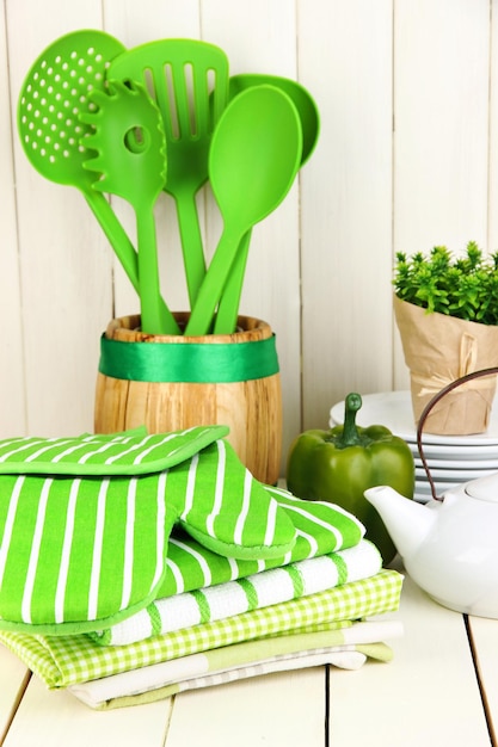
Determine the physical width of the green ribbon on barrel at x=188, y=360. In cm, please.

2.8 centimetres.

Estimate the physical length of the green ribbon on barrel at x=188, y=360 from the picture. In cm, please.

13.1 centimetres.

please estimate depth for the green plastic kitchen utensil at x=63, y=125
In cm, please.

125.6 centimetres.

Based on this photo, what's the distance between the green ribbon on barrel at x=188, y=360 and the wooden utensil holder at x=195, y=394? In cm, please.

2.5 centimetres.

